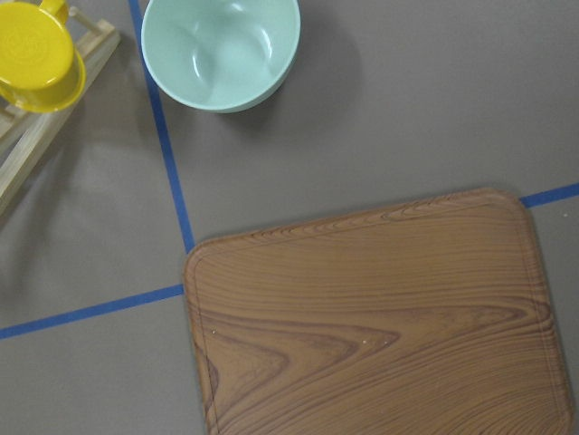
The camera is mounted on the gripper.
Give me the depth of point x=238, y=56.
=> 39.5 centimeters
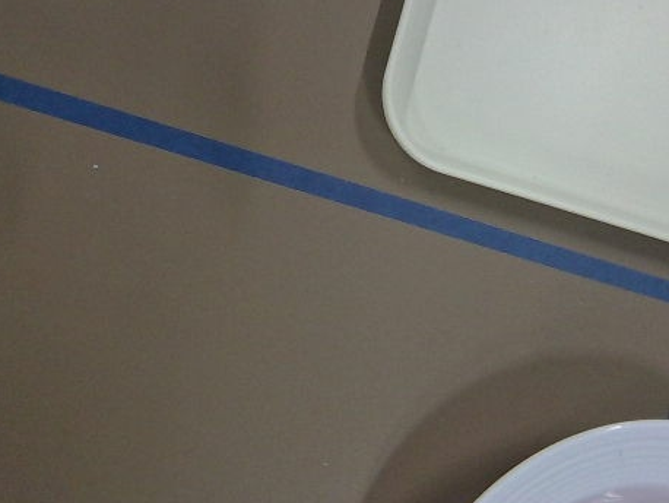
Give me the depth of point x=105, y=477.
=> 27.7 centimeters
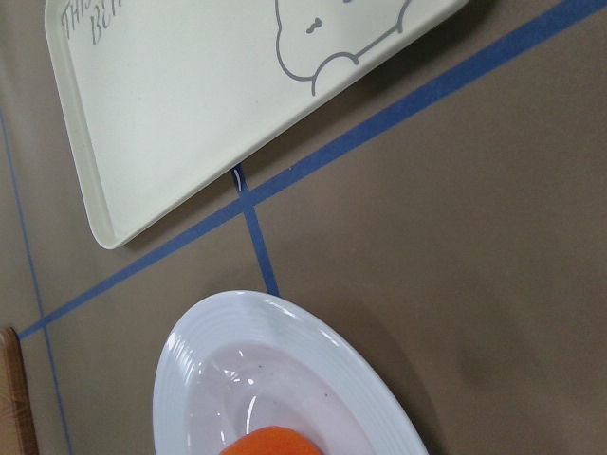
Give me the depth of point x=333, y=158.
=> 23.7 centimeters
